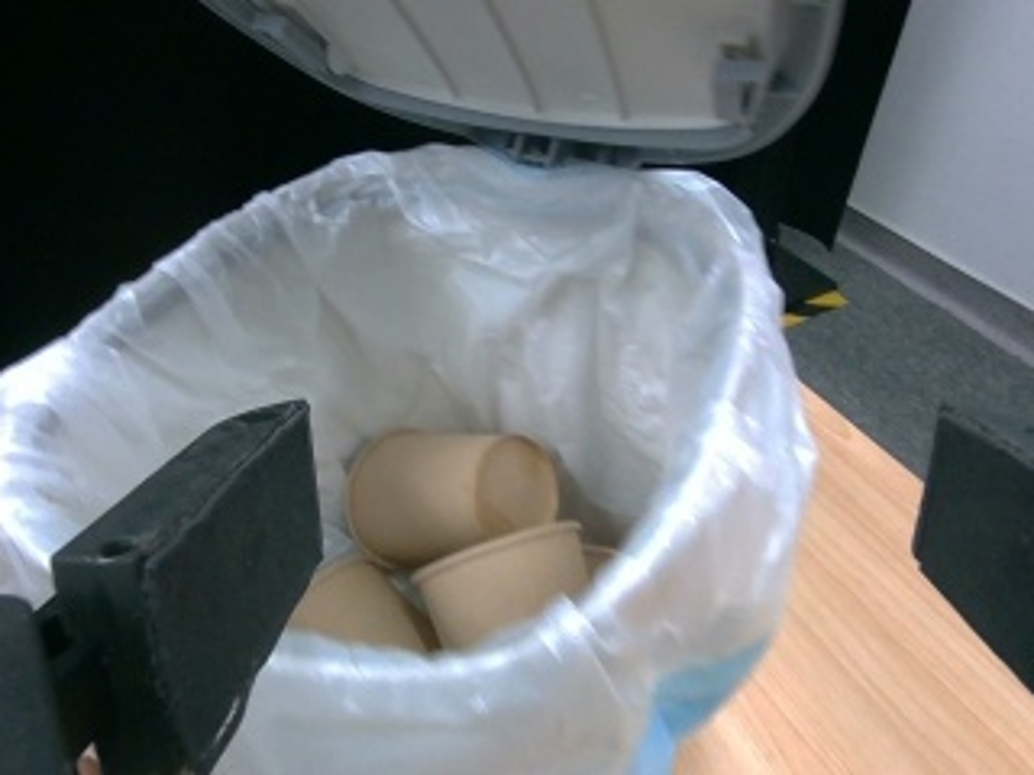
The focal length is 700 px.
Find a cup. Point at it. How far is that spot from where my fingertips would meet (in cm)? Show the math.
Where the fingertips would meet: at (609, 428), depth ≈ 11.2 cm
Cup: at (447, 492), depth ≈ 30.1 cm
Ahead = object depth - fingertip depth = 30.1 - 11.2 = 18.9 cm
Right of the fingertips ≈ -5.4 cm
Down from the fingertips ≈ 3.9 cm
Total distance = √(ahead² + right² + down²) = √(18.9² + (-5.4)² + 3.9²) = 20.0 cm
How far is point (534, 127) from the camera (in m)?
0.25
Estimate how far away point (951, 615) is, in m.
0.39
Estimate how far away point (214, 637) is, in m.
0.07
